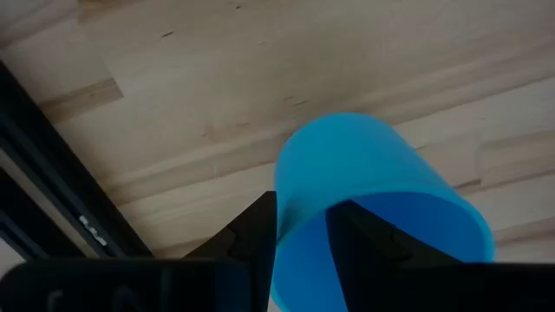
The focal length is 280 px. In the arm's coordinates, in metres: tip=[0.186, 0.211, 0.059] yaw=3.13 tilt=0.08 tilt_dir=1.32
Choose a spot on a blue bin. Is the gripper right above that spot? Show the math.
Blue bin: pixel (348, 159)
Going straight down, the gripper lands at: (300, 163)
Offset right in the picture ≈ 0.018 m
Offset up in the picture ≈ 0.015 m
Picture right, in the arm's axes = (cos(yaw), sin(yaw)) = (cos(3.13), sin(3.13)) = (-1.000, 0.012)
Picture up, in the arm's axes = (-sin(yaw), cos(yaw)) = (-0.012, -1.000)
Move = offset right × picture right + offset up × picture up = 0.018 × (-1.000, 0.012) + 0.015 × (-0.012, -1.000) = (-0.018, -0.015) m
Goal = tip + move = (0.186, 0.211) + (-0.018, -0.015) = (0.168, 0.196) m
Length of the move = √((-0.018)² + (-0.015)²) = 0.023 m
Lined up (within 0.02 m)? 0.023 ≥ 0.02, so no
